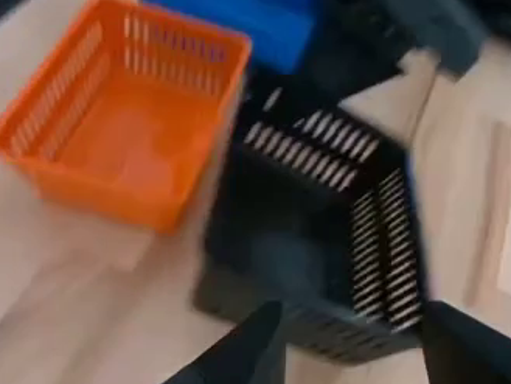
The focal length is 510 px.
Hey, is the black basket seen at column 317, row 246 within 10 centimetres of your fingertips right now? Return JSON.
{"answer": false}
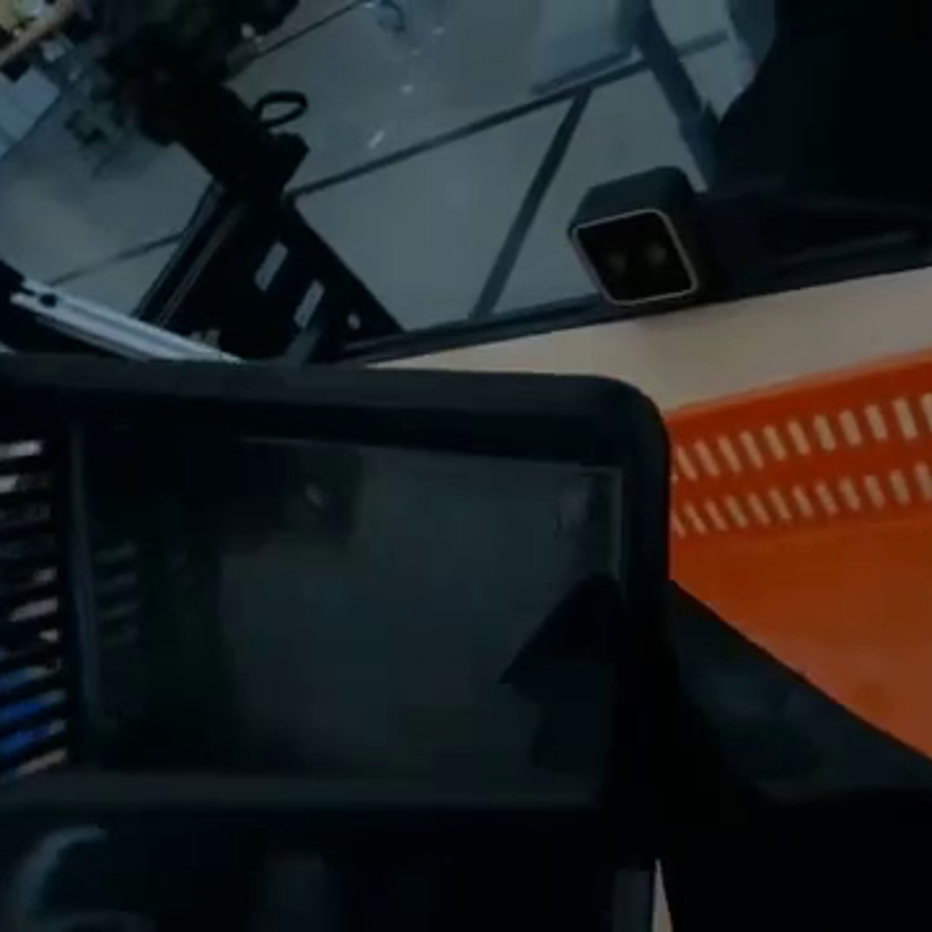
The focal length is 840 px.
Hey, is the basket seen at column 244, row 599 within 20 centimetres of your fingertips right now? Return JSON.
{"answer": true}
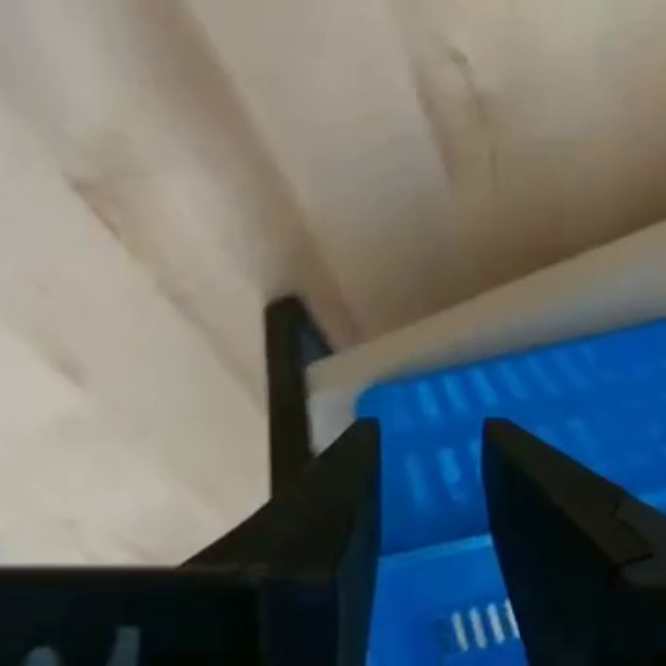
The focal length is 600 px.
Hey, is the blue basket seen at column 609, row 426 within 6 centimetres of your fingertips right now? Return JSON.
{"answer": true}
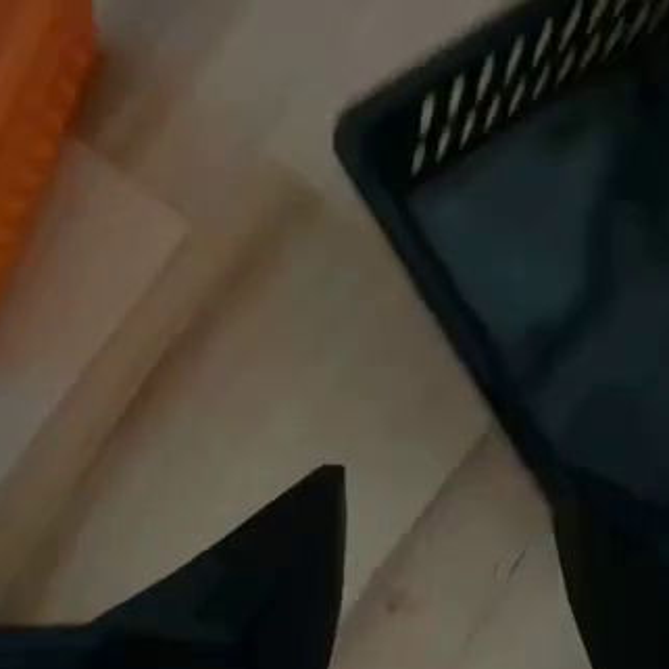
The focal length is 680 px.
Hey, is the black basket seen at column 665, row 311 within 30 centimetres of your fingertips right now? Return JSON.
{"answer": true}
